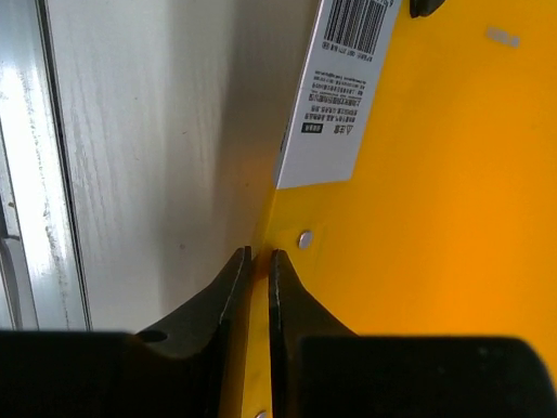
- point (477, 331)/point (360, 187) closer to camera: point (360, 187)
- closest between point (552, 300) and point (216, 134): point (216, 134)
- point (125, 275) depth value (centimetres): 17.9
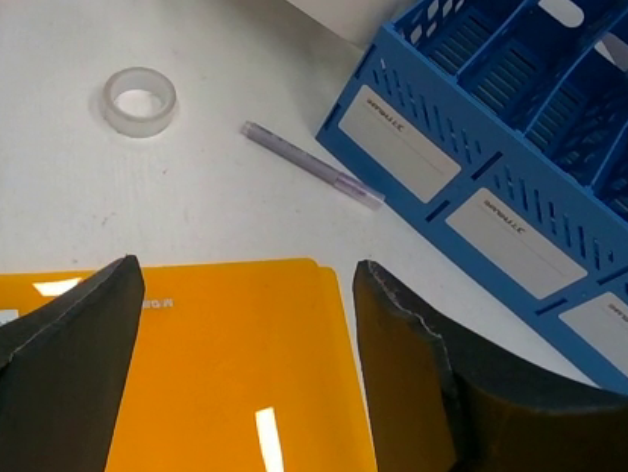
- point (251, 199)/point (132, 299) closer to camera: point (132, 299)
- closest between point (175, 17) and point (59, 90): point (59, 90)
- point (337, 231) depth value (centimetres): 43.9
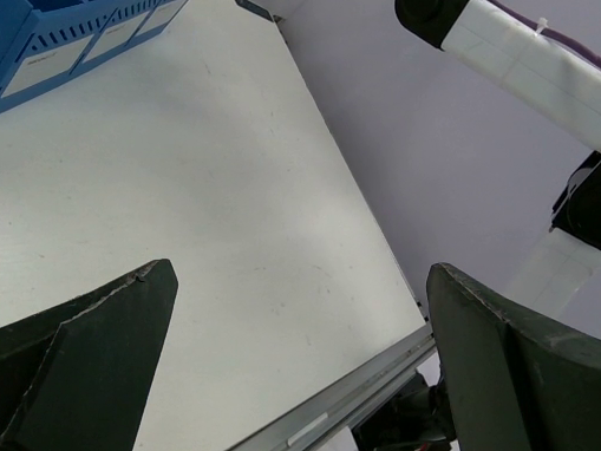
- point (90, 312)/point (71, 98) closer to camera: point (90, 312)
- closest between point (58, 430) and point (325, 122): point (58, 430)
- point (367, 352) depth value (centimetres): 63.0
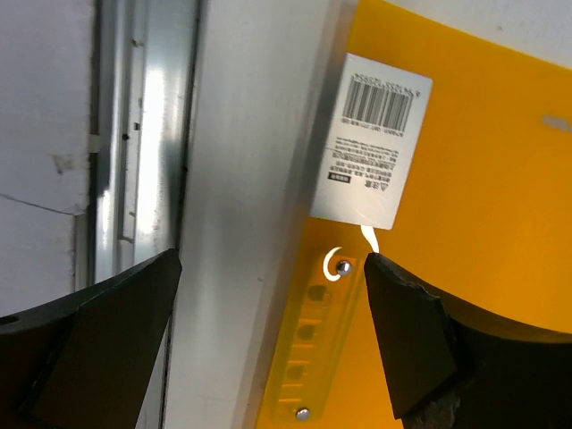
- point (521, 82) depth value (centimetres): 17.0
